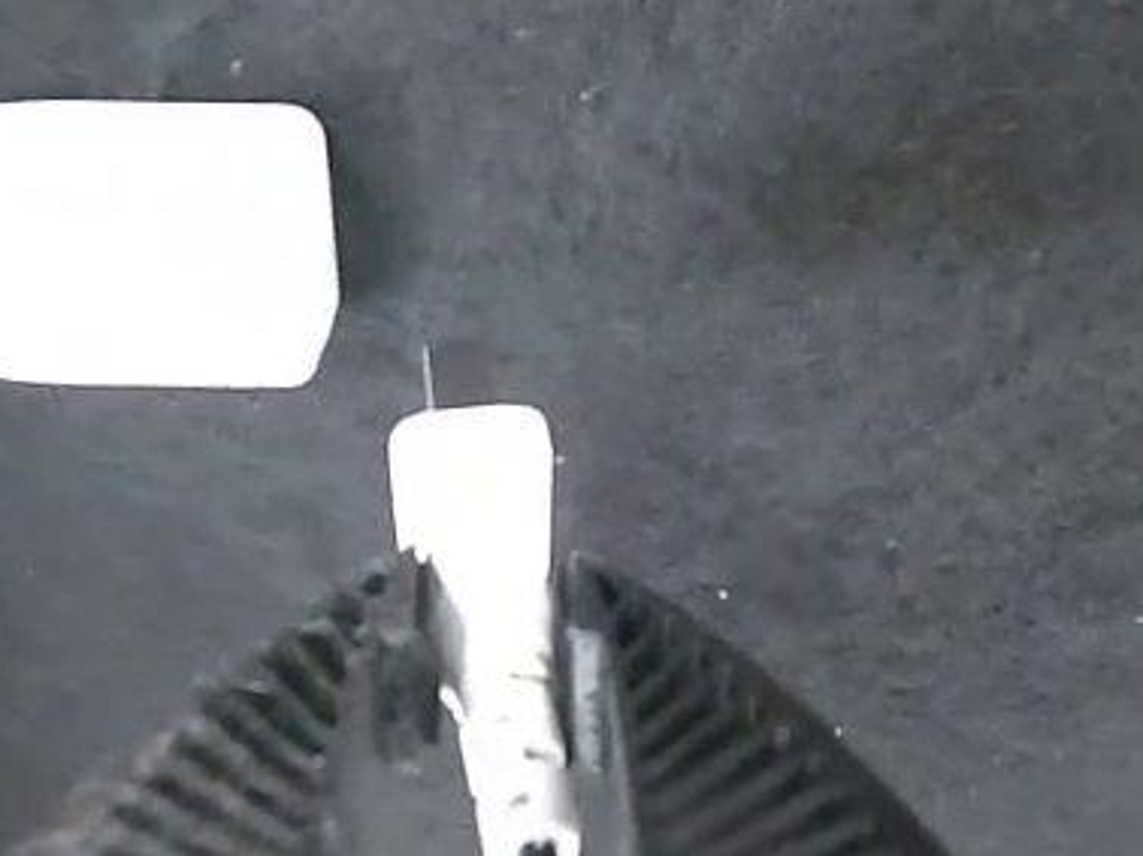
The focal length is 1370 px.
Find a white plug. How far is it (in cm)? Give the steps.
Location: (52, 240)
Opposite edges: (82, 383), (87, 101)
Apparent size = sqrt((87 - 82)**2 + (383 - 101)**2) = 282 px
True size ~ 3.3 cm
Distance = focal length * true size / apparent size = 1370 * 3.3 / 282 = 16.0 cm
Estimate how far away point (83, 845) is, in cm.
9.2
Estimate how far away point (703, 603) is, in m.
0.201
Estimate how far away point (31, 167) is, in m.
0.151
